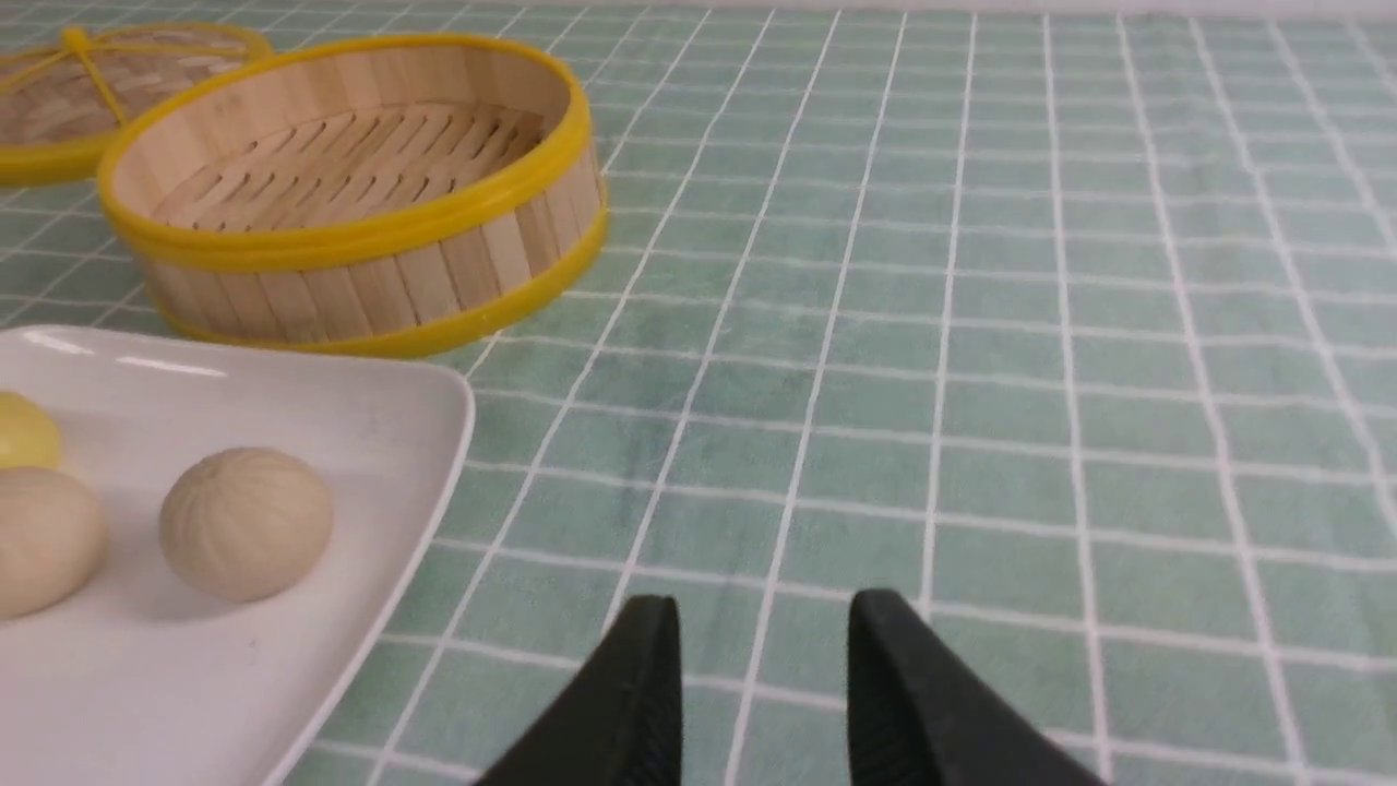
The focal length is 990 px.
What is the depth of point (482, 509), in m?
0.356
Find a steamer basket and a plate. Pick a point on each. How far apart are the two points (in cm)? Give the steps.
Steamer basket: at (351, 194), depth: about 49.7 cm
Plate: at (171, 689), depth: about 30.0 cm
Offset in the image plane: about 19.3 cm
Depth offset = 49.7 - 30.0 = 19.7 cm
Total distance = sqrt(offset in the image plane^2 + depth offset^2) = sqrt(19.3^2 + 19.7^2) = 27.6 cm
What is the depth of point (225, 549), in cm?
30.4
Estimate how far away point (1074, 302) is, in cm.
42.9
